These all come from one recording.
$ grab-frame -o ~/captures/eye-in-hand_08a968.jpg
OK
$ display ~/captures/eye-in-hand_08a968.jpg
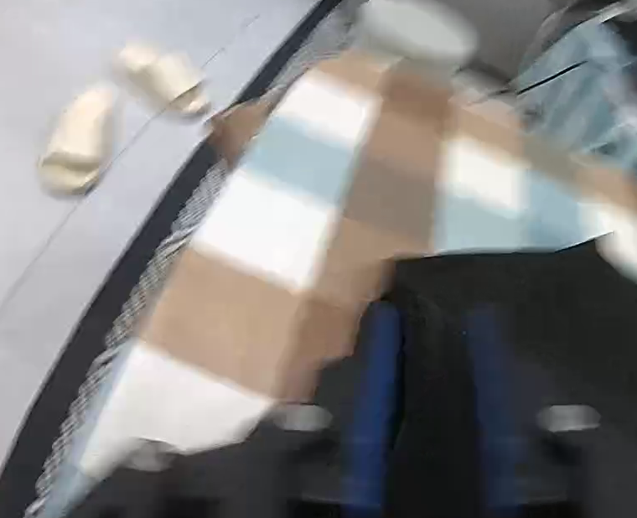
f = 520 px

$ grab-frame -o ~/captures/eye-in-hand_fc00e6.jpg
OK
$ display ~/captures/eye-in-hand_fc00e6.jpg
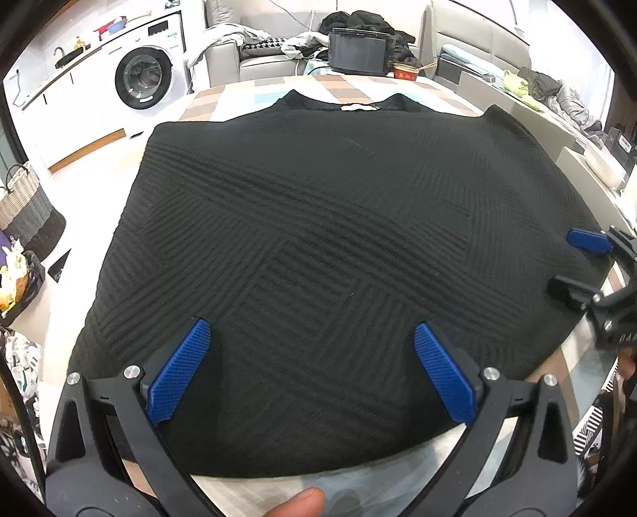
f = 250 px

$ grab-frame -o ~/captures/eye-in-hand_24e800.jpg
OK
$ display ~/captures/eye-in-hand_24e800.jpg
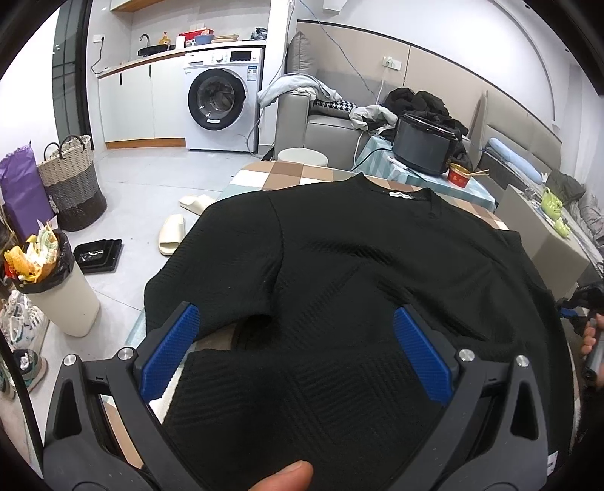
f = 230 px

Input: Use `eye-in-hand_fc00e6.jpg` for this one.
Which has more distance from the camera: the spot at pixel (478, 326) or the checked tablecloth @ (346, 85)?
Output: the checked tablecloth @ (346, 85)
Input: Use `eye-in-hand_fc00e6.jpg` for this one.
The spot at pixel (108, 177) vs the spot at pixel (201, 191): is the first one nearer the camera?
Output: no
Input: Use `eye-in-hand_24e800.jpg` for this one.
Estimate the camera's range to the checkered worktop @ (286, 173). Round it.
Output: Estimated at 22 in.
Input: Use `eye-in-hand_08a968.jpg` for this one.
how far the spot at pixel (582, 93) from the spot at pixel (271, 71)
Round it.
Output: Straight line: 33 in.
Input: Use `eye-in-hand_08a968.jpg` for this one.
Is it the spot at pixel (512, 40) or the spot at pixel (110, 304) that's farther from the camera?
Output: I think the spot at pixel (512, 40).
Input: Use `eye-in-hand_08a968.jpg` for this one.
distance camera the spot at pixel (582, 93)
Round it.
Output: Somewhere near 43 in.
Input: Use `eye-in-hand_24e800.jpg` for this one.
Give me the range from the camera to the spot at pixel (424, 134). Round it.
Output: It's 35 in away.
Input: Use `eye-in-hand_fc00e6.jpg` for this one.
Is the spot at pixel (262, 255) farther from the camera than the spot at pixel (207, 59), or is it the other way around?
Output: Farther: the spot at pixel (207, 59)
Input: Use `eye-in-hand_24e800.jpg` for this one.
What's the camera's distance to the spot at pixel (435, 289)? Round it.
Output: 11 in or so.
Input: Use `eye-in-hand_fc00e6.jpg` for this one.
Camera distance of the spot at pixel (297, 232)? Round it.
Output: Looks like 7 in.
